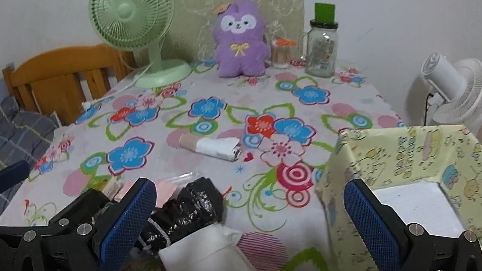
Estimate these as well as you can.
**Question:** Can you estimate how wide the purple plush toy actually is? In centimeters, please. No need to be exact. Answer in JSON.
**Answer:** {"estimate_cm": 13}

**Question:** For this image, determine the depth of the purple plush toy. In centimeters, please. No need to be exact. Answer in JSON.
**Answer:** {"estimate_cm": 54}

